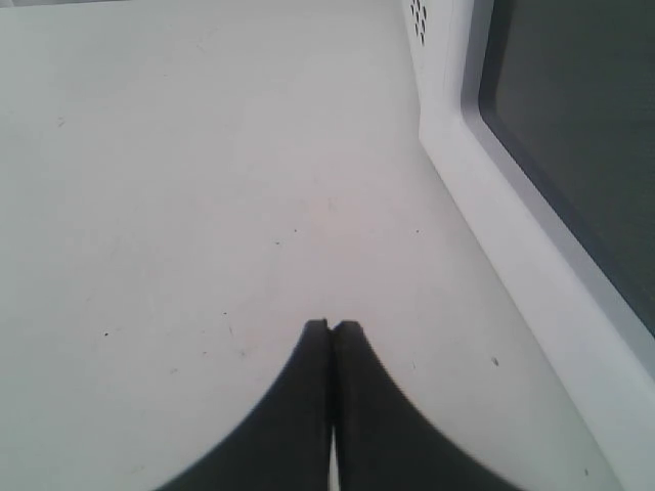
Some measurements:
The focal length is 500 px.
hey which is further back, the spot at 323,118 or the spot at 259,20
the spot at 259,20
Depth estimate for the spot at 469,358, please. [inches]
10.3 in
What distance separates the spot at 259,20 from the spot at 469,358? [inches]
19.0 in
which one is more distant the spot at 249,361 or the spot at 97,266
the spot at 97,266
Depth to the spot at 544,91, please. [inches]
9.0 in
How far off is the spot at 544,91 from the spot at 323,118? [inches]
9.3 in
